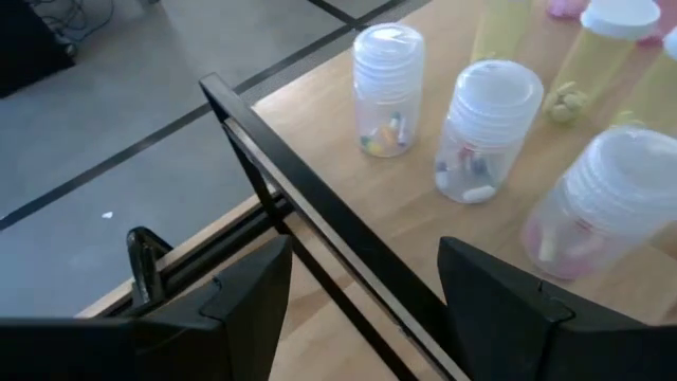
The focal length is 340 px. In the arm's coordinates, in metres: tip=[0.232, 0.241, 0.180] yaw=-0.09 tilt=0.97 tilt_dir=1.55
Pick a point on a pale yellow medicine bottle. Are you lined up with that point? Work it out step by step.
Pale yellow medicine bottle: at (647, 109)
Spot straight below the gripper: (374, 272)
Gap right in the picture ≈ 0.135 m
Gap up in the picture ≈ 0.078 m
Picture right, in the arm's axes = (cos(yaw), sin(yaw)) = (cos(-0.09), sin(-0.09)) = (0.996, -0.090)
Picture up, in the arm's axes = (-sin(yaw), cos(yaw)) = (0.090, 0.996)
Move = gap right × picture right + gap up × picture up = 0.135 × (0.996, -0.090) + 0.078 × (0.090, 0.996) = (0.141, 0.066) m
Goal = tip + move = (0.232, 0.241) + (0.141, 0.066) = (0.373, 0.307) m
Length of the move = √(0.141² + 0.066²) = 0.156 m
Lined up (within 0.02 m)? 0.156 ≥ 0.02, so no
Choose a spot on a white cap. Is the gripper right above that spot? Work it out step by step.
White cap: at (619, 19)
Spot straight below the gripper: (374, 272)
Gap right in the picture ≈ 0.112 m
Gap up in the picture ≈ 0.096 m
Picture right, in the arm's axes = (cos(yaw), sin(yaw)) = (cos(-0.09), sin(-0.09)) = (0.996, -0.090)
Picture up, in the arm's axes = (-sin(yaw), cos(yaw)) = (0.090, 0.996)
Move = gap right × picture right + gap up × picture up = 0.112 × (0.996, -0.090) + 0.096 × (0.090, 0.996) = (0.120, 0.086) m
Goal = tip + move = (0.232, 0.241) + (0.120, 0.086) = (0.352, 0.327) m
Length of the move = √(0.120² + 0.086²) = 0.148 m
Lined up (within 0.02 m)? 0.148 ≥ 0.02, so no
